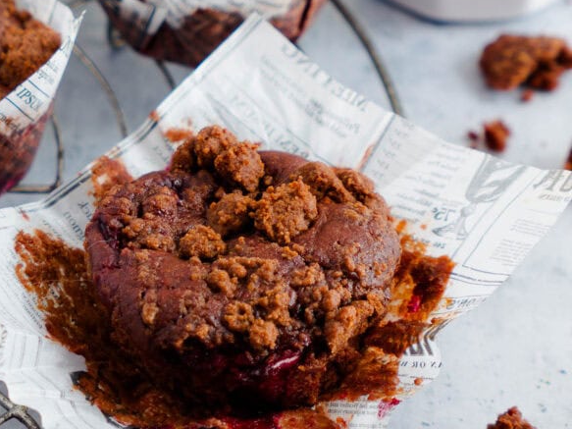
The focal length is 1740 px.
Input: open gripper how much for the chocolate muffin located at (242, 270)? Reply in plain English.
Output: The span of the chocolate muffin located at (242, 270) from edge to edge is 67 millimetres.
